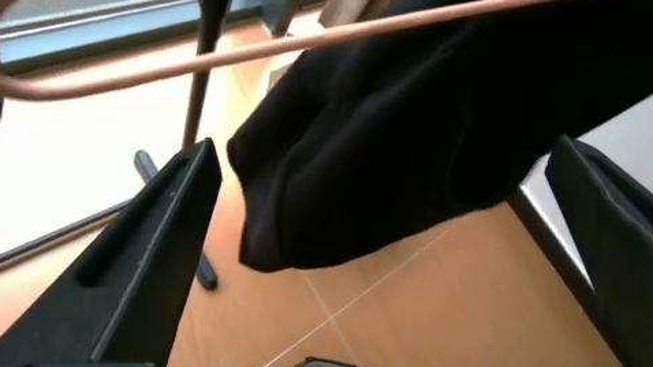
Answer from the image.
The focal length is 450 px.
The estimated depth of point column 399, row 314 from the camera is 1.27 m.
In this image, the depth of point column 355, row 359 is roughly 1.18 m.
The z-distance from the camera to point column 77, row 138 is 1.17 m.
Looking through the camera, point column 275, row 360 is about 1.11 m away.
Relative to the camera, point column 506, row 250 sits at a depth of 1.49 m.
From the viewpoint of this photo, point column 504, row 284 is 1.43 m away.
By my estimate, point column 429, row 340 is 1.27 m from the camera.
